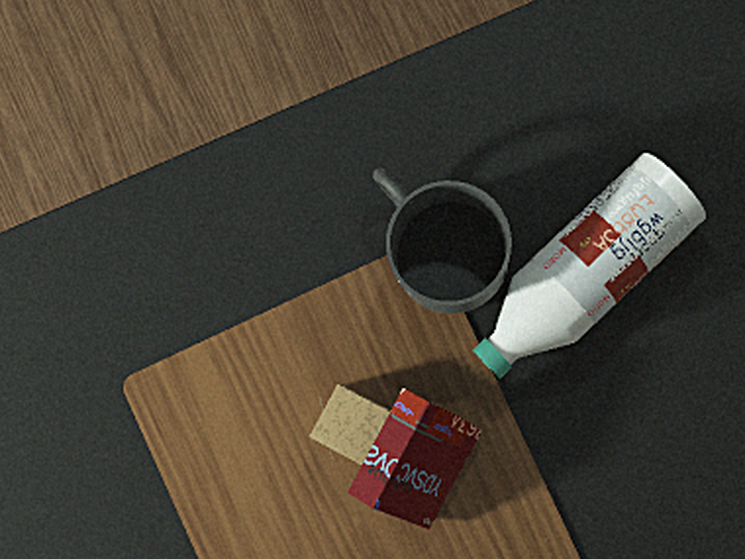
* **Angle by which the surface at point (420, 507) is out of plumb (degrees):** 34°
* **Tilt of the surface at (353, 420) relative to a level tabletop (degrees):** 0°
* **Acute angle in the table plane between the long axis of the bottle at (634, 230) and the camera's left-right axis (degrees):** 43°
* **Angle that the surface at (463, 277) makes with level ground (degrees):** 0°
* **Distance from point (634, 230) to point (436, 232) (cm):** 16.1 centimetres
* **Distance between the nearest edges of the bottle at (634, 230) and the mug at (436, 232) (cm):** 0.6 centimetres
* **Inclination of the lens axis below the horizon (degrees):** 83°
